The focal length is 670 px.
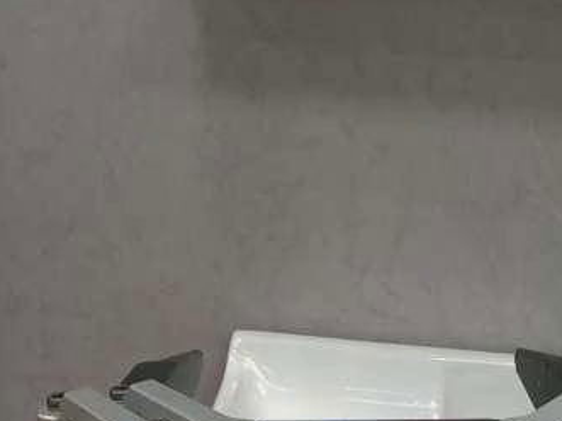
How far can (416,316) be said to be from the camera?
2.186 ft

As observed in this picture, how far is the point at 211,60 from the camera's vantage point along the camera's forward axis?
64.1cm

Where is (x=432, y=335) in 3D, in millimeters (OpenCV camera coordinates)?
(153, 126, 668)

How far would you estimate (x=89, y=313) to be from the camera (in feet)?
2.287

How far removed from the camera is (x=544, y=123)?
2.043ft

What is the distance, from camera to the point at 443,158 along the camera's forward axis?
637mm

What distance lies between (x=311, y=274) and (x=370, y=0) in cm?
26.9

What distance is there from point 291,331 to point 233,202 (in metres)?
0.143

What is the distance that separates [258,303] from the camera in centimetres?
67.8

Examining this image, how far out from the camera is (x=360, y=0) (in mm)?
619

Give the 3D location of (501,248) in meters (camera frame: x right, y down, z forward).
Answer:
(0.218, 0.038, 0.647)

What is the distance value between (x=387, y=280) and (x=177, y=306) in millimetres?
214

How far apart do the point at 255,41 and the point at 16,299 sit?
35.8 centimetres

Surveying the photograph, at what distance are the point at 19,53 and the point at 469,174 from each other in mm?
448

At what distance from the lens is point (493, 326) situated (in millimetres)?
662

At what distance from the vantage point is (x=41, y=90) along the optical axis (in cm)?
66.1

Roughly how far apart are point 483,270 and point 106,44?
425 mm

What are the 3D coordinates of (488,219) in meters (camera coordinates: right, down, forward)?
(0.203, 0.009, 0.643)
